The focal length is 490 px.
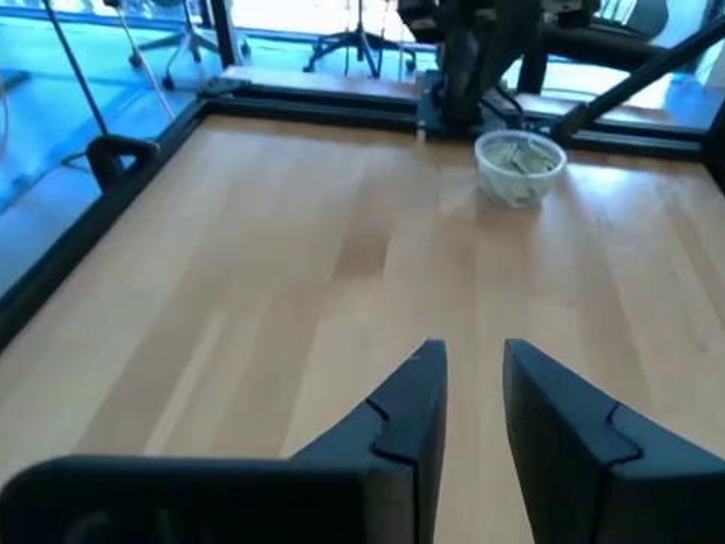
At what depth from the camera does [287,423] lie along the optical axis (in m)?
0.372

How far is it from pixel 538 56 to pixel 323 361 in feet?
2.589

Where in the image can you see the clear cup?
(518, 163)

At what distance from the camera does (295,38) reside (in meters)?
3.061

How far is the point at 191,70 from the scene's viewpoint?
289.3 centimetres

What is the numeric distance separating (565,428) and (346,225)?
491mm

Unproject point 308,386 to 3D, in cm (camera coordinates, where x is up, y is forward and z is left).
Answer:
(-9.1, 39.5, 4.2)

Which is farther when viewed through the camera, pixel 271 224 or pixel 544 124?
pixel 544 124

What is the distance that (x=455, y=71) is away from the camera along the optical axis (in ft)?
1.967

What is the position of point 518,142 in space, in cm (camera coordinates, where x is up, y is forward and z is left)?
(16.0, 58.9, -19.4)

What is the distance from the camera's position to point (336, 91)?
2.483 ft

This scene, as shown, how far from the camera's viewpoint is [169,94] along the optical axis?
2663 millimetres

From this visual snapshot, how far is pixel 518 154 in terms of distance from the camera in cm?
57.2

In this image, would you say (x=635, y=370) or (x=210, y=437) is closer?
(x=210, y=437)

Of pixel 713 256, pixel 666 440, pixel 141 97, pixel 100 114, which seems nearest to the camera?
pixel 666 440

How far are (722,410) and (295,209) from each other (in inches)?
18.13

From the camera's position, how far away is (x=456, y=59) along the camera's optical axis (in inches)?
21.79

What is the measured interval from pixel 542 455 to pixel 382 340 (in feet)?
1.171
